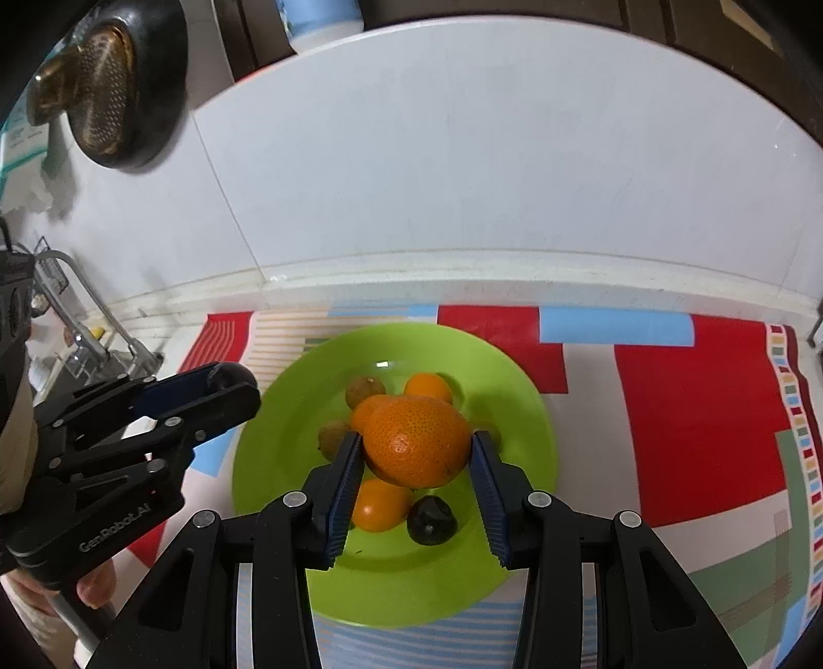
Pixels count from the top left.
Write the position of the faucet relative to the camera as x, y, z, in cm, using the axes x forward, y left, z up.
32.5, 37.7, -1.0
